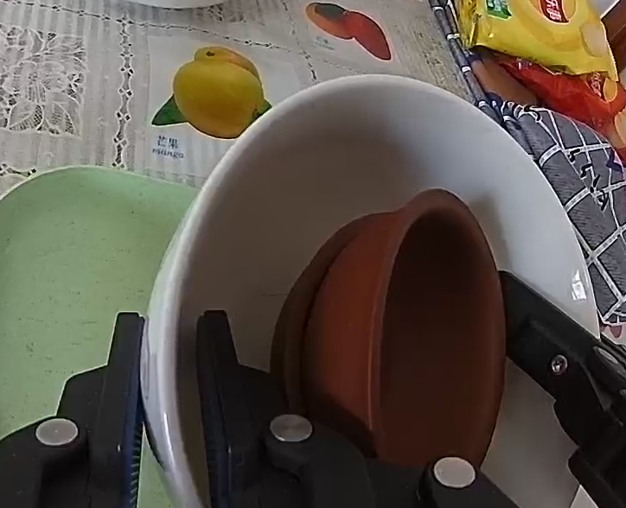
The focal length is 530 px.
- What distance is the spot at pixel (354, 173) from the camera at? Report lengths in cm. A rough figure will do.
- Estimated at 13 centimeters.
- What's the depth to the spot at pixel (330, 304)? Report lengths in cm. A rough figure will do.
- Roughly 10 centimeters.
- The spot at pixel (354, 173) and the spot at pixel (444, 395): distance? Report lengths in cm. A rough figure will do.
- ~6 centimeters
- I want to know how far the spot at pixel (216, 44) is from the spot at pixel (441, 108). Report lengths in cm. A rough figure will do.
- Estimated: 22 centimeters.
